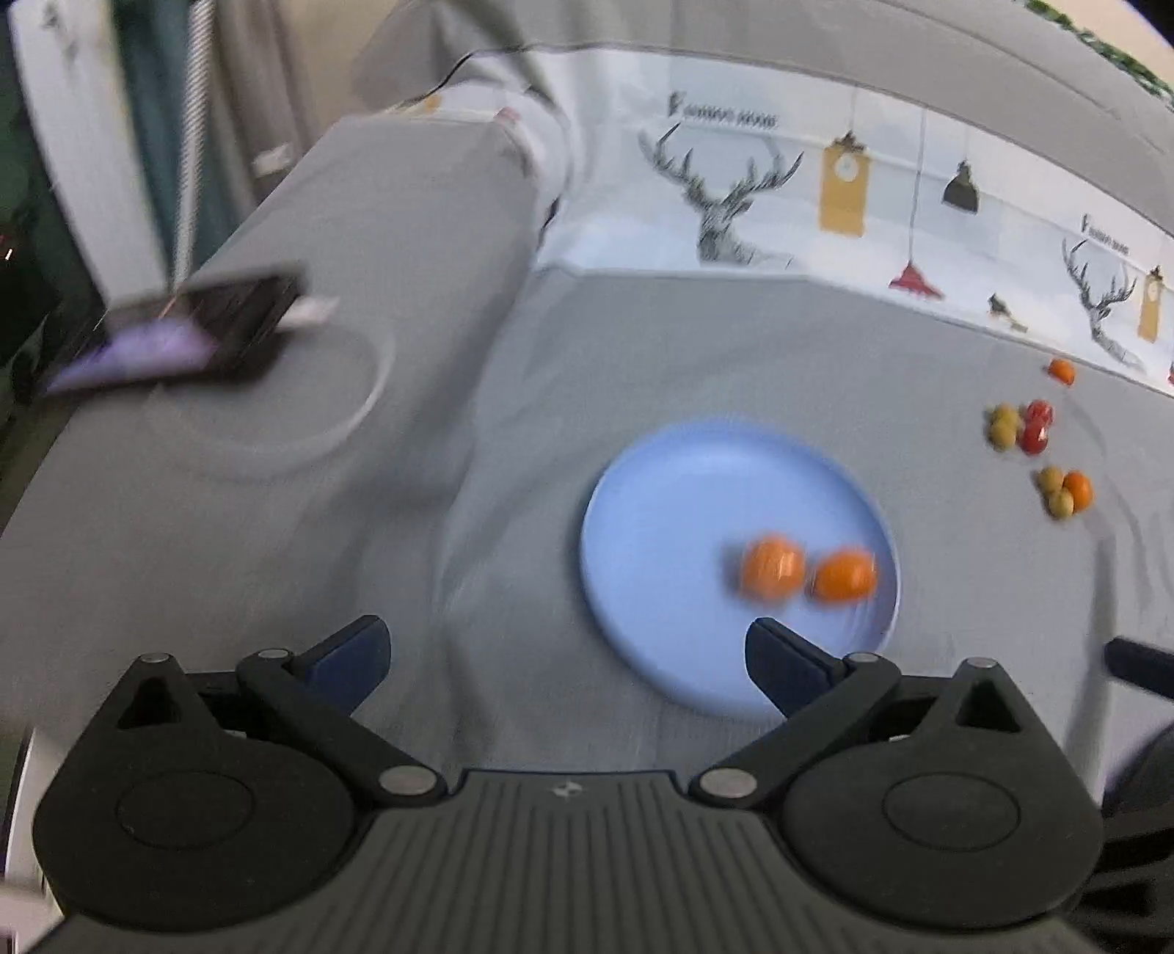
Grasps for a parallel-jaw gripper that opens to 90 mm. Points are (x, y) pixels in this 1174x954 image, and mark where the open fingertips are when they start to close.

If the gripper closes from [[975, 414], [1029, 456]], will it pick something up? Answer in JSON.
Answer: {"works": true}

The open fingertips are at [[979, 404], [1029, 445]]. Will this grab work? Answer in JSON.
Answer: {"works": false, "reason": "blocked"}

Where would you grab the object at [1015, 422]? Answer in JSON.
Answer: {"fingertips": [[985, 399], [1020, 459]]}

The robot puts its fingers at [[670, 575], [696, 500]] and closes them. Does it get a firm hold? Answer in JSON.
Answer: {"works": false, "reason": "misses"}

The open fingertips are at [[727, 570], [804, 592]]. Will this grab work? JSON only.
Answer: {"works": true}

